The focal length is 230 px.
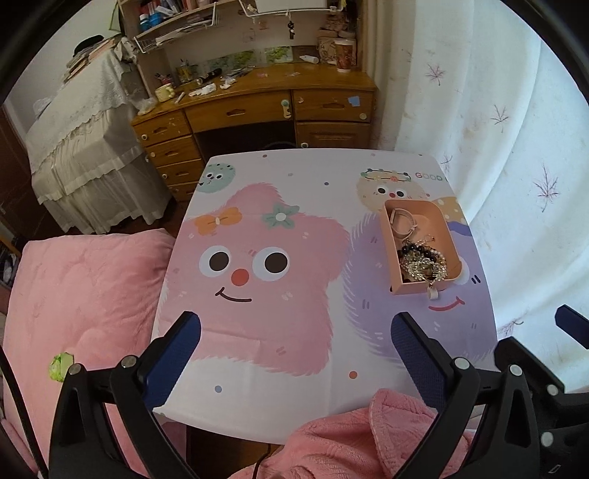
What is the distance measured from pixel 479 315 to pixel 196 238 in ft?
1.966

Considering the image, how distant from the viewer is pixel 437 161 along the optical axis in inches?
20.80

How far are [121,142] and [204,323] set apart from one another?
1181 mm

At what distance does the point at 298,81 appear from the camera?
29.15 inches

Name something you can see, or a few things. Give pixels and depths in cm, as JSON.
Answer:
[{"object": "open box", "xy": [438, 217], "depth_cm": 38.8}]

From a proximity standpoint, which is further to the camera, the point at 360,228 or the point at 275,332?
the point at 360,228

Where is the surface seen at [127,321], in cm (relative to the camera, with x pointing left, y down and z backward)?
(48.6, 20.9, -50.8)

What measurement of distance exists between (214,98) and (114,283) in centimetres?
81.0

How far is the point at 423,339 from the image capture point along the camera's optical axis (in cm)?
8.0

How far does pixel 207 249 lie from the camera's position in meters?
0.437

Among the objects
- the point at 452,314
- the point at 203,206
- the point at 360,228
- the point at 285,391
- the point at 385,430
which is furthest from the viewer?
the point at 203,206

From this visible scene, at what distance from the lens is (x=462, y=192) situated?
16.98 inches

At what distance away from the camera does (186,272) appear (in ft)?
1.360

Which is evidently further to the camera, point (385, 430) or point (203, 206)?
point (203, 206)

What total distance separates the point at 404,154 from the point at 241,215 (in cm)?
47.3

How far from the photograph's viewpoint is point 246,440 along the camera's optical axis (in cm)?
28.7

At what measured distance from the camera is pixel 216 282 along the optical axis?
39.9cm

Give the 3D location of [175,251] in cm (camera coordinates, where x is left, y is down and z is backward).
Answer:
(25.5, 0.2, -44.3)
